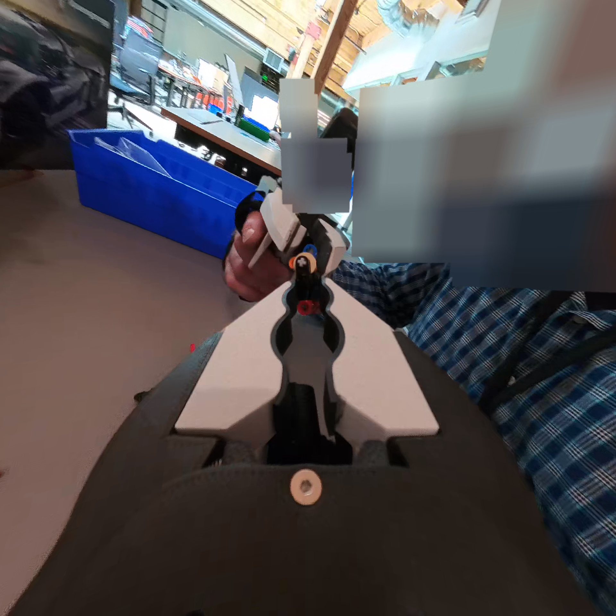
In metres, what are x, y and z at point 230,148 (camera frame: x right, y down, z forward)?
(-0.431, -0.883, 1.433)

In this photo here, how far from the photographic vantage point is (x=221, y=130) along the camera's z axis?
5.498ft

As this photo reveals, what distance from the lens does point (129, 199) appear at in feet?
1.312

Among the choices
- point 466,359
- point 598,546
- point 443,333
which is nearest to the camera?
point 598,546

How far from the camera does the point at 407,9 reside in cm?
335.1

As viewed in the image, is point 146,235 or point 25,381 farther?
point 146,235

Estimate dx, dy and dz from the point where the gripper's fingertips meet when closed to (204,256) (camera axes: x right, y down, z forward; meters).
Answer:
(-0.181, -0.074, 0.300)

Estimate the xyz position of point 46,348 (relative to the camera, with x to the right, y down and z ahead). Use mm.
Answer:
(-226, 35, 223)

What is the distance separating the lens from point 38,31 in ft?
1.132

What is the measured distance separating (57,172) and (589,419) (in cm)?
77.2

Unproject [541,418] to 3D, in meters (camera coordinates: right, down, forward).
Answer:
(0.209, 0.099, 0.231)

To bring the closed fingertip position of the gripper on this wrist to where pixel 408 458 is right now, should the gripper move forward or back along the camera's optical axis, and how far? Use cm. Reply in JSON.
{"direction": "back", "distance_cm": 9.4}

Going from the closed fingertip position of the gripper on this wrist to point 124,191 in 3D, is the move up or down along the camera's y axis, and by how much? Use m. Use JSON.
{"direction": "up", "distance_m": 0.161}

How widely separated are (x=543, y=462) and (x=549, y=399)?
5.3 centimetres

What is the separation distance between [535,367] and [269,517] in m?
0.312

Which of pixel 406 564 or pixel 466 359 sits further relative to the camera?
pixel 466 359

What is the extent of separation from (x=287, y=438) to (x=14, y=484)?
17.7 centimetres

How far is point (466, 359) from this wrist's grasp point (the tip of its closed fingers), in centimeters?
25.6

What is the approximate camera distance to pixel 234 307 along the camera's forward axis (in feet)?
1.256

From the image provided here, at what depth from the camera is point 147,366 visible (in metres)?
0.251

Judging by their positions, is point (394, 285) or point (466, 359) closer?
point (466, 359)

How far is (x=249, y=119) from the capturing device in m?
2.856

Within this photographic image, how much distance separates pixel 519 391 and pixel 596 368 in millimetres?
60

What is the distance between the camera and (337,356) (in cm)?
8.5

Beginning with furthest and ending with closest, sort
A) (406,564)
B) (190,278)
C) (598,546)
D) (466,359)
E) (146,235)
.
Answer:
(146,235)
(190,278)
(466,359)
(598,546)
(406,564)

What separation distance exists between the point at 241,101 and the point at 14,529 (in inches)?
133.71

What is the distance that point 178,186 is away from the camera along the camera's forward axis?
38.6 cm
